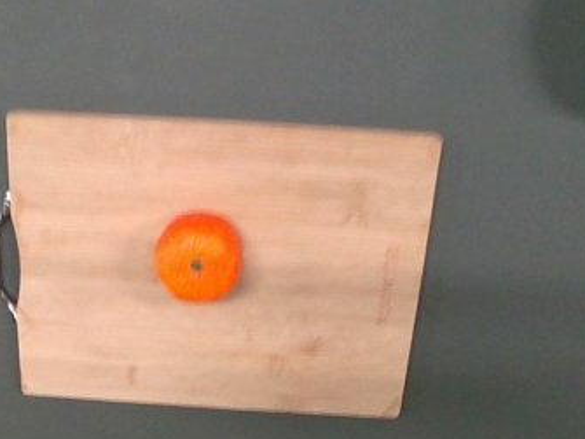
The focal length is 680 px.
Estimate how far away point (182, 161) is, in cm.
52.0
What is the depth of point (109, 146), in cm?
51.8
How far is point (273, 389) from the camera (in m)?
0.580
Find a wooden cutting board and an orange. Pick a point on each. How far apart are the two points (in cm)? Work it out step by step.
Wooden cutting board: at (327, 203), depth: about 52.5 cm
Orange: at (199, 249), depth: about 48.6 cm
Offset in the image plane: about 10.5 cm
Depth offset = 52.5 - 48.6 = 3.9 cm
Distance = sqrt(offset in the image plane^2 + depth offset^2) = sqrt(10.5^2 + 3.9^2) = 11.2 cm
